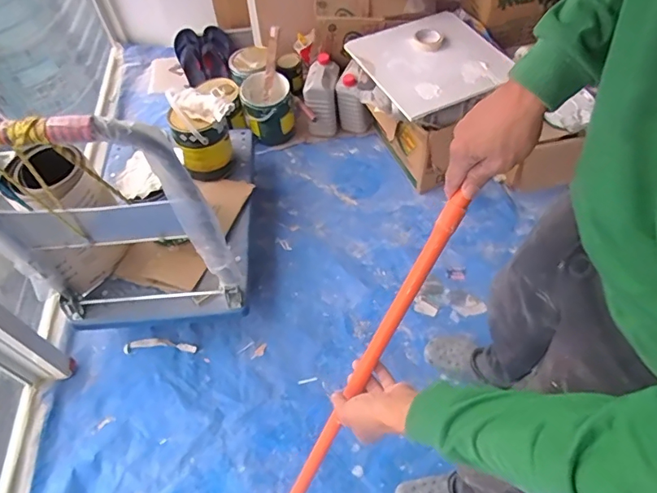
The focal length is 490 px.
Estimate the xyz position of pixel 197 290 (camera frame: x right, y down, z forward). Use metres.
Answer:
(-0.328, 0.109, 1.238)

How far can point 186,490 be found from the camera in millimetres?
1147

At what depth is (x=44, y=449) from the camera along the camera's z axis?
3.902ft

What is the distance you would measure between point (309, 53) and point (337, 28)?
13.6 centimetres

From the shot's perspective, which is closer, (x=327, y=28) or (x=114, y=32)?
(x=327, y=28)

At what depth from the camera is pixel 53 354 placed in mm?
1318

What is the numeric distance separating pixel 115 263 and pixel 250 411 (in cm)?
52.1

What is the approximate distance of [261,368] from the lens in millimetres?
1298

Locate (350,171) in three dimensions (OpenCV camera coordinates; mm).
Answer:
(71, -249, 1627)

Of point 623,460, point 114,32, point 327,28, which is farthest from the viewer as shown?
point 114,32

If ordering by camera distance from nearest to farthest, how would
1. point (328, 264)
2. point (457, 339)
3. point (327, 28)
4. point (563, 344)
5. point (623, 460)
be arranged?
point (623, 460), point (563, 344), point (457, 339), point (328, 264), point (327, 28)

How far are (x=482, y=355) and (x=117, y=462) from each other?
0.920 meters

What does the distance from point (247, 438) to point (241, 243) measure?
499mm

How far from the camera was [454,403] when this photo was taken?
0.473 metres

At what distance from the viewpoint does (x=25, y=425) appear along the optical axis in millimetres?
1197

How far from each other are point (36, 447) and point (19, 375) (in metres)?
0.184

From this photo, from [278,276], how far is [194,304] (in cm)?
29.2

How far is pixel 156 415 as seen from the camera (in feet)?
4.057

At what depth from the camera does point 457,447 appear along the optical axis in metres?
0.453

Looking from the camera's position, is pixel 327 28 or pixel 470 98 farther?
pixel 327 28

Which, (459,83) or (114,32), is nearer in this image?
(459,83)

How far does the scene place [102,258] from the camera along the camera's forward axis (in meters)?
1.247

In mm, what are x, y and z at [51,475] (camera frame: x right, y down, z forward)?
(-657, 544, 1169)
